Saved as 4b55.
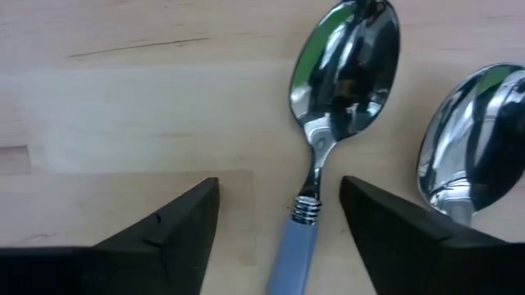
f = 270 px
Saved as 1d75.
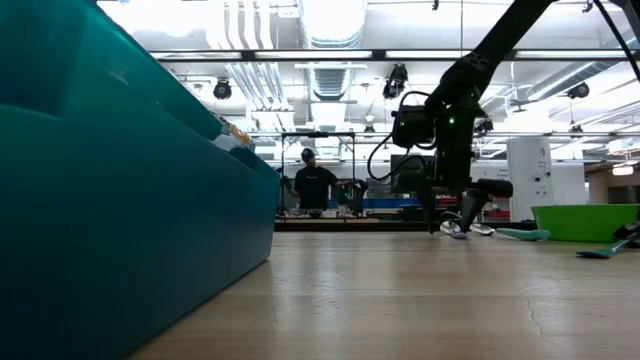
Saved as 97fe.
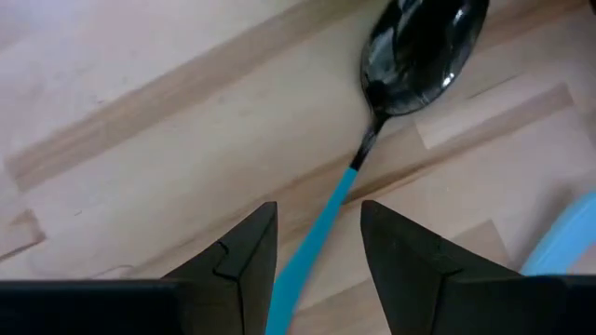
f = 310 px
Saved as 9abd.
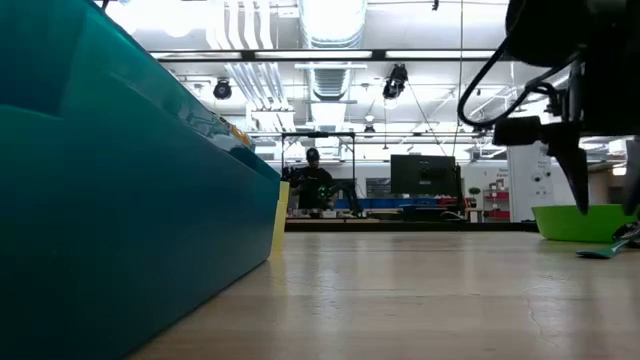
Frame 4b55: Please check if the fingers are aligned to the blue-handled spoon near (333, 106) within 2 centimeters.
no

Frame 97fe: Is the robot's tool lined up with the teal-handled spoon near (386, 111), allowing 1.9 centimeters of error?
no

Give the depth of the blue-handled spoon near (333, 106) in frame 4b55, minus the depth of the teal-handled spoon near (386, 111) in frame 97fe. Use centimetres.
-4.6 centimeters

